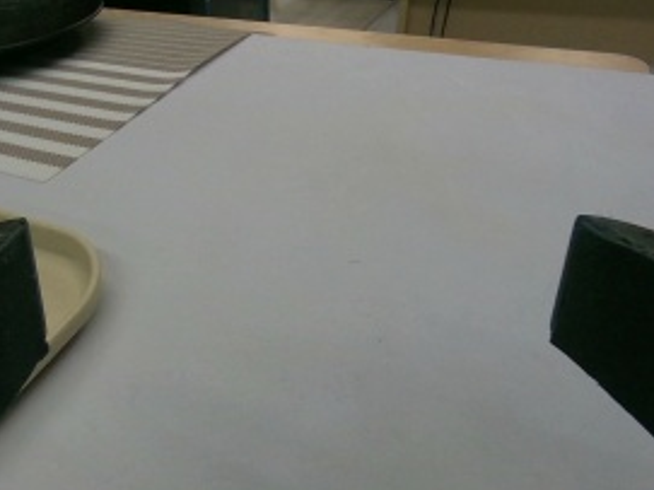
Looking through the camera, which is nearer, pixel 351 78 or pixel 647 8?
pixel 351 78

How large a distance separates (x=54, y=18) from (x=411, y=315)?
0.41 m

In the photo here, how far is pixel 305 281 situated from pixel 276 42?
0.28 m

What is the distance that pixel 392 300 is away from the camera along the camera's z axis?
19.4cm

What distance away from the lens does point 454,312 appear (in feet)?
0.62

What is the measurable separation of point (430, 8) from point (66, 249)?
140.4cm

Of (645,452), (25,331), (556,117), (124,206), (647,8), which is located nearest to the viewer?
(25,331)

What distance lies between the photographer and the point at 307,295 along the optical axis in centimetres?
19.5

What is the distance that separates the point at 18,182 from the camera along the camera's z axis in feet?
0.82

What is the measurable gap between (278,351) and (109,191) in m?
0.13

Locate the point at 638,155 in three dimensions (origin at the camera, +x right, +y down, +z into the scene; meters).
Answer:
(0.152, -0.044, 0.279)

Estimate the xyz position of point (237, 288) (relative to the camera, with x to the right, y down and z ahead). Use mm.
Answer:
(-34, 16, 196)

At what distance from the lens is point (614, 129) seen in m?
0.30

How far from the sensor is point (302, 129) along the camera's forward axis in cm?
29.9

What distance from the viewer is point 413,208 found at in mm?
240

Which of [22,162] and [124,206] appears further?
[22,162]

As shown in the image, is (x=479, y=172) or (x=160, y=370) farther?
(x=479, y=172)

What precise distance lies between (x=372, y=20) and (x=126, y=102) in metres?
2.59

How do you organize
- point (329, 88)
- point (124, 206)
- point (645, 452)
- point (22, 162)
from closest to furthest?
point (645, 452) < point (124, 206) < point (22, 162) < point (329, 88)

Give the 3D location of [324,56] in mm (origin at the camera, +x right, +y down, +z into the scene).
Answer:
(-3, -139, 390)

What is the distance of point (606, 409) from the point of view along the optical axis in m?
0.16

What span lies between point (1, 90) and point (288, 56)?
0.20m

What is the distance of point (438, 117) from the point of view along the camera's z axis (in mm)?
312
